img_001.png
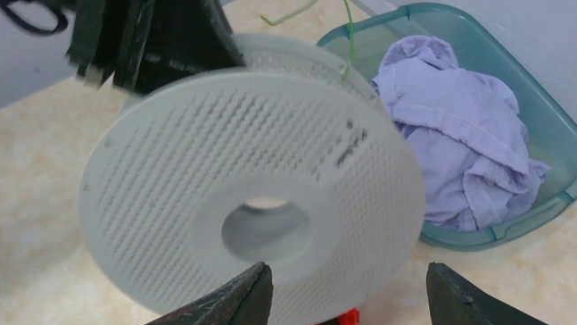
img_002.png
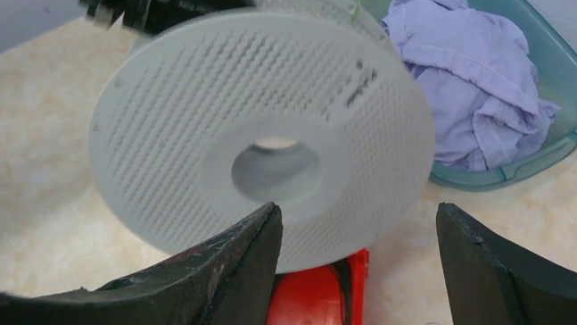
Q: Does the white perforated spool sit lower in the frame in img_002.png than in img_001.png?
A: No.
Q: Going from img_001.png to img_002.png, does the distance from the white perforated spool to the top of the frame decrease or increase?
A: Decrease.
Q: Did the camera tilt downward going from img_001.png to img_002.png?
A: Yes.
